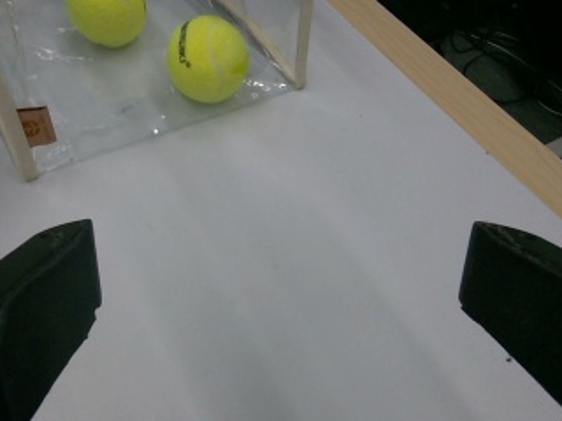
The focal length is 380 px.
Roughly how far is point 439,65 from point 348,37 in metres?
0.12

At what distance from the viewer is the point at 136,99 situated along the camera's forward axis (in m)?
0.32

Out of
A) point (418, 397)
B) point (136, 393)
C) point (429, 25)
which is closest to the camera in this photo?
point (136, 393)

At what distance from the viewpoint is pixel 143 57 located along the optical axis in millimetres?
343

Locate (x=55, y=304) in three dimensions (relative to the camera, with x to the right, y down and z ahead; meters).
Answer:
(-0.042, 0.017, 0.067)

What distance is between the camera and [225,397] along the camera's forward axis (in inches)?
8.34

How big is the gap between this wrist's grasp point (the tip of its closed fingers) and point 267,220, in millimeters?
166

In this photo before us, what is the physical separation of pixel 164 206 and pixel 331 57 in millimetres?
241

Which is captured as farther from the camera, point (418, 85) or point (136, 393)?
point (418, 85)

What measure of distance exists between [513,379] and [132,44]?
1.318 ft

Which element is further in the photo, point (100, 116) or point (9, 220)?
point (100, 116)

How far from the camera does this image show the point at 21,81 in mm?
302

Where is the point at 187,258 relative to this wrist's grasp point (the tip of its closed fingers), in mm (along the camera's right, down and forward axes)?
(-61, 26, 137)

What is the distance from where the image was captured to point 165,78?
33.4 cm

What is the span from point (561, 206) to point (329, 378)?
28.1 cm

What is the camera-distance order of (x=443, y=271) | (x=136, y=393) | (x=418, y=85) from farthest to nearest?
(x=418, y=85) > (x=443, y=271) > (x=136, y=393)

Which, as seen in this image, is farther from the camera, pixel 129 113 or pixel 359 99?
pixel 359 99

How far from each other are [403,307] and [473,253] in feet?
0.61

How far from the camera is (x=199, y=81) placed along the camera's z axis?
29.1cm

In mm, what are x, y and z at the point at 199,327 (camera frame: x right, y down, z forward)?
(-50, 71, 229)

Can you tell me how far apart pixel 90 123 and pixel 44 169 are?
5.3 centimetres

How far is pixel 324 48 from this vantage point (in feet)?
1.31

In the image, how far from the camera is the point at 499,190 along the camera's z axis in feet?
1.10

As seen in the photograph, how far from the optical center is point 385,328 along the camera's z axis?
0.829 ft

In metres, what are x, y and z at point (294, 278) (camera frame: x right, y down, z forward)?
(0.008, 0.045, 0.258)

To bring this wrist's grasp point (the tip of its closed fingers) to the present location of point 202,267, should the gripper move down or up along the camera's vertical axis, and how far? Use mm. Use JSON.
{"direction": "down", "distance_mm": 31}

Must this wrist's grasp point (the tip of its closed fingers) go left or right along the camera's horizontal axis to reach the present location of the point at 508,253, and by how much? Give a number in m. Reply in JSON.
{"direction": "right", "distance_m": 0.047}
